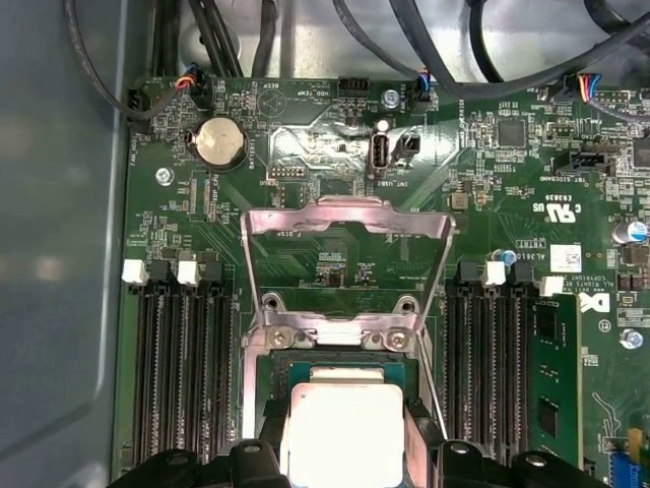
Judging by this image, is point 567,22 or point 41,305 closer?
point 41,305

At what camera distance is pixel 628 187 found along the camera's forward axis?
16.9cm

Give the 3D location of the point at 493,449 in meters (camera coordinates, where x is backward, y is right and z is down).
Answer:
(-0.158, 0.067, 0.080)

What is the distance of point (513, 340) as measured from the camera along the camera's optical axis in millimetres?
160

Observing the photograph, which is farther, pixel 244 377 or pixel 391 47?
pixel 391 47

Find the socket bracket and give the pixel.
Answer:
(345,209)

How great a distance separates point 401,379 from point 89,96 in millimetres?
158

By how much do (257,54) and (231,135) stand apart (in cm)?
5.1

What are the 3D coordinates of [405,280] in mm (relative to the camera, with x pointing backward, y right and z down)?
(-166, 34, 13)

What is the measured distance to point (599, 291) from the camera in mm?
166

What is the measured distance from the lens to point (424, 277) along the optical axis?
0.544ft

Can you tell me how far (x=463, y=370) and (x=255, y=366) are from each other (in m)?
0.083

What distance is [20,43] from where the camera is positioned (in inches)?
4.47

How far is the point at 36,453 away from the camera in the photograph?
0.122 m

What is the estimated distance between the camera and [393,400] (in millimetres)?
149

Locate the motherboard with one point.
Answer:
[306, 143]

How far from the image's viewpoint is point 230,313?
6.41 inches

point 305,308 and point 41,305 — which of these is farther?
point 305,308
